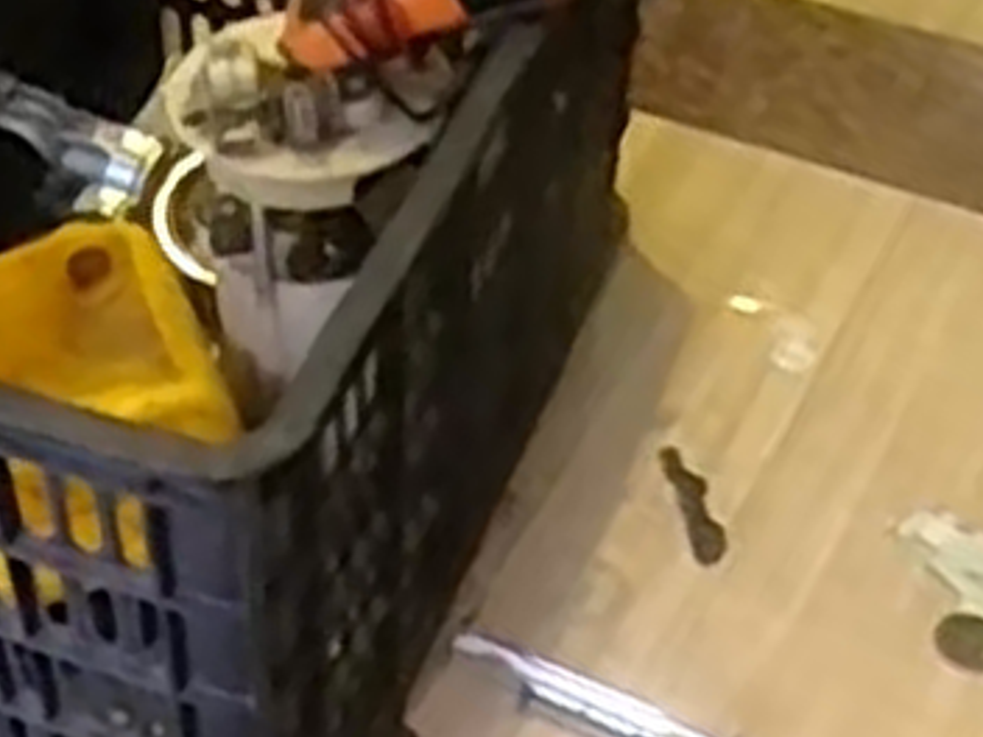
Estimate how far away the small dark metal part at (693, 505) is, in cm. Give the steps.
Edge pixels: (671, 445), (716, 563)
True size ≈ 6.1 cm
Apparent size = √((716 - 671)² + (563 - 445)²) = 126 px
Focal length ≈ 2020 px
Depth = focal length × true size / apparent size = 2020 × 6.1 / 126 = 97.8 cm
